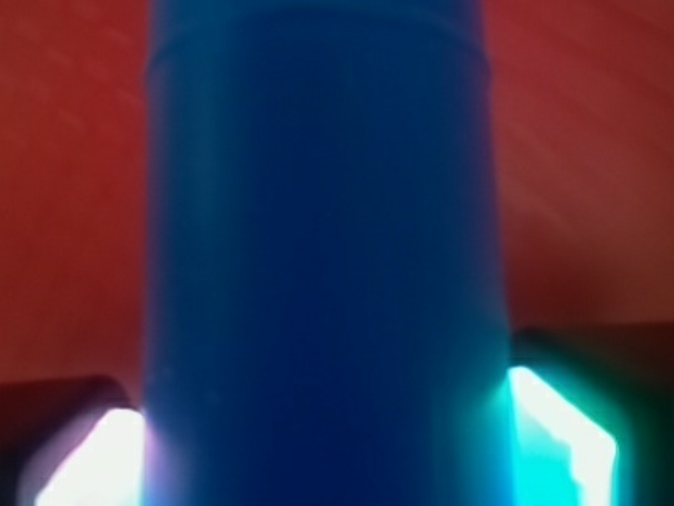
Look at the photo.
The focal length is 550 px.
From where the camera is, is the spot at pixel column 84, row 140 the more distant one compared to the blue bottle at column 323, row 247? yes
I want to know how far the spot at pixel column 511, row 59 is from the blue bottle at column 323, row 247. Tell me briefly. Straight line: 4.7 cm.
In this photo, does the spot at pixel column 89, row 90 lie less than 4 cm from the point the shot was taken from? no
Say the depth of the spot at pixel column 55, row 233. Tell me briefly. Estimated at 9.4 cm.
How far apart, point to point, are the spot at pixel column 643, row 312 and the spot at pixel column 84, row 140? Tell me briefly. Around 9.6 cm, point to point.
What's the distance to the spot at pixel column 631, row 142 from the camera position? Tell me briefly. Maybe 8.4 cm.
